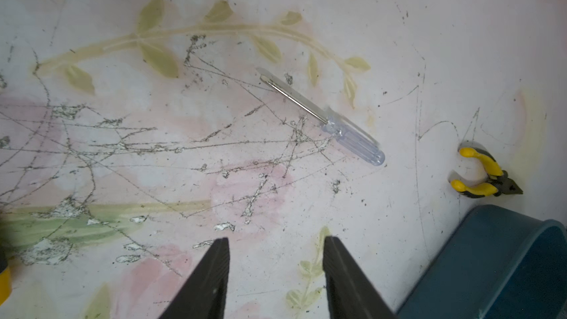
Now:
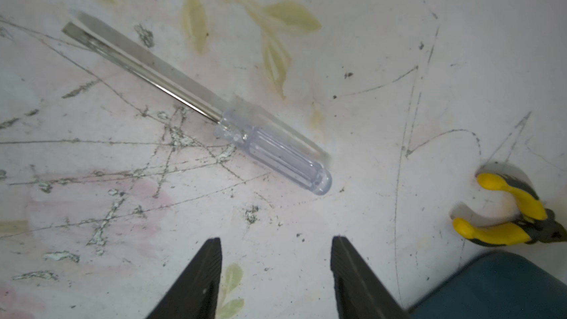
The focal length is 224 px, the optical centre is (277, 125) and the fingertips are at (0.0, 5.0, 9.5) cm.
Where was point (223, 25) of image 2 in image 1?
[325, 70]
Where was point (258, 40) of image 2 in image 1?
[341, 77]
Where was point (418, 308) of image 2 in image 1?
[439, 258]
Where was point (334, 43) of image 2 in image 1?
[377, 76]
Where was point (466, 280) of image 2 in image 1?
[466, 227]
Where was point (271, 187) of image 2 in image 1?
[347, 166]
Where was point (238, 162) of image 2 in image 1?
[330, 150]
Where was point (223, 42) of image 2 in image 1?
[325, 79]
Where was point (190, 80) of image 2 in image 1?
[308, 101]
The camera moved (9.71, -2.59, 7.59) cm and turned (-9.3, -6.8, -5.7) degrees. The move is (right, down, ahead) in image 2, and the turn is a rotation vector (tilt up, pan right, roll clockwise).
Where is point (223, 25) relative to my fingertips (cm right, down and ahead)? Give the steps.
In image 1: (325, 70)
Lens distortion: small
Corrected for the turn = (325, 70) rotated by (9.3, 6.8, 5.7) degrees = (365, 34)
Parallax in x = 365 − 223 = 142 px
Pixels from centre = 365 − 277 = 88 px
Depth = (focal length × move right − pixels from centre × move ahead) / parallax = (224 × 9.71 − 88 × 7.59) / 142 = (2175.04 − 667.92) / 142 = 1507.12 / 142 = 10.6 cm
Right of the camera ≈ -2.6 cm
Down from the camera ≈ -4.4 cm
Offset = (right, down, depth) − fingertips = (-2.6, -4.4, 10.6) − (0.0, 5.0, 9.5) = (-2.6, -9.4, 1.1) cm
Is that point where the fingertips would close? no
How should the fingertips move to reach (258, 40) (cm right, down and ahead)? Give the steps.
In image 1: (341, 77)
Lens distortion: small
Corrected for the turn = (341, 77) rotated by (9.3, 6.8, 5.7) degrees = (382, 43)
Parallax in x = 382 − 258 = 124 px
Pixels from centre = 382 − 277 = 105 px
Depth = (focal length × move right − pixels from centre × move ahead) / parallax = (224 × 9.71 − 105 × 7.59) / 124 = (2175.04 − 796.95) / 124 = 1378.09 / 124 = 11.1 cm
Right of the camera ≈ -0.9 cm
Down from the camera ≈ -3.9 cm
Offset = (right, down, depth) − fingertips = (-0.9, -3.9, 11.1) − (0.0, 5.0, 9.5) = (-0.9, -8.9, 1.6) cm
Is that point where the fingertips would close? no
